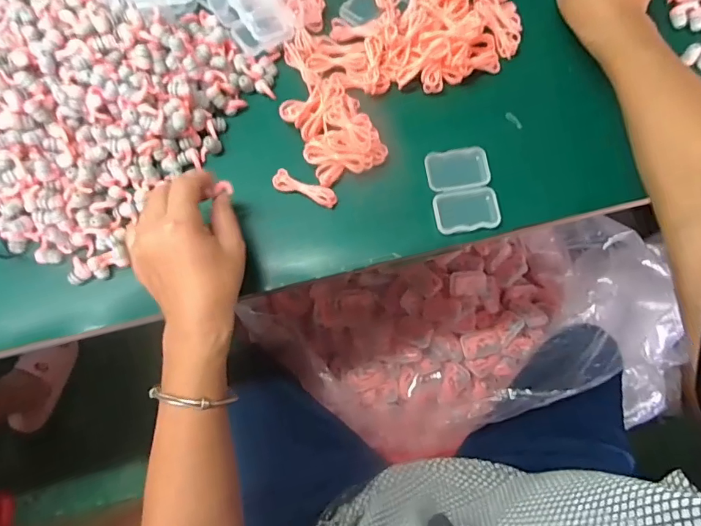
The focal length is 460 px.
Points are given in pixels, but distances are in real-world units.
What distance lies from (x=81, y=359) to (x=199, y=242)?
96.1 cm

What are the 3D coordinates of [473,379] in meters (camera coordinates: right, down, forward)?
(0.188, 0.178, 0.698)

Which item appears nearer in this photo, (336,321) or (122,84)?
(122,84)

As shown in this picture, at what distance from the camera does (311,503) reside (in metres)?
0.549

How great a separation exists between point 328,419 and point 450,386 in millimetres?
204

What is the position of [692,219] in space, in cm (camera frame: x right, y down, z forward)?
(23.4, -3.0, 31.2)

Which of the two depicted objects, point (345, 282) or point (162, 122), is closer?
point (162, 122)

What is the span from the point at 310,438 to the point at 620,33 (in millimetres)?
533

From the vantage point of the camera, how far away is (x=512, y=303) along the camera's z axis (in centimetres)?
72.5

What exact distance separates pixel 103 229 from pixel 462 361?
1.686 feet

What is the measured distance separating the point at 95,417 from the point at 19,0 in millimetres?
956

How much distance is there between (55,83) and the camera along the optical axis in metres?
0.389

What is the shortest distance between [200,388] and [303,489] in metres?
0.300

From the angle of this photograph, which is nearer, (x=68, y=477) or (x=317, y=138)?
(x=317, y=138)

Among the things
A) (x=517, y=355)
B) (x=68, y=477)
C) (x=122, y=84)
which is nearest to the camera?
(x=122, y=84)

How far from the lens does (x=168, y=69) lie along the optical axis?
0.406 metres

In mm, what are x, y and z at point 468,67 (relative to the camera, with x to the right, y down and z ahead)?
(108, -179, 417)

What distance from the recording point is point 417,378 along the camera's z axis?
70.8 centimetres

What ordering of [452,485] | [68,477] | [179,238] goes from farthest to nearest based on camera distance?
[68,477] → [452,485] → [179,238]

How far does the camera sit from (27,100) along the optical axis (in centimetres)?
38.4

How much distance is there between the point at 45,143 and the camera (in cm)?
39.8

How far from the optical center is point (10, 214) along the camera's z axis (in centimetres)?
38.8

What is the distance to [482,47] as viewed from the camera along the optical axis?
44.4cm
